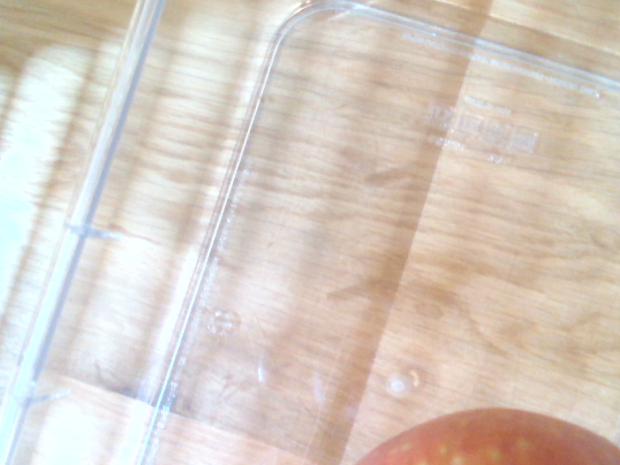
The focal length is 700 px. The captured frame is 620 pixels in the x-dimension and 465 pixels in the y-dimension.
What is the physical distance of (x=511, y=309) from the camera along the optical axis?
0.230 m

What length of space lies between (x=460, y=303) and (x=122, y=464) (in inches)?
4.85

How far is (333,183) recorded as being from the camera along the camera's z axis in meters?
0.233

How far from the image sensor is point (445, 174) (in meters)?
0.231

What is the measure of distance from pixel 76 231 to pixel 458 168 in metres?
0.130

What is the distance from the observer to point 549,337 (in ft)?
0.751

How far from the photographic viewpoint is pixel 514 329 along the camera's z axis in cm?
23.0

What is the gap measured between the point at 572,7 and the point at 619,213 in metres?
0.070

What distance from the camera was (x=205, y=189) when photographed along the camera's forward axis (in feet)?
0.770

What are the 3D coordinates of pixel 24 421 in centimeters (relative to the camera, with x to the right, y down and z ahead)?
(-9.5, 6.3, 23.6)

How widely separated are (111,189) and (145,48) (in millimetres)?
50

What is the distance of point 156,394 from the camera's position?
0.234 m

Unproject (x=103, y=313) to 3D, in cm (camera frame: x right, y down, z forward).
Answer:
(-6.9, 2.7, 23.6)

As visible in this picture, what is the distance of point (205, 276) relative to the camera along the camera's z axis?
0.234 metres

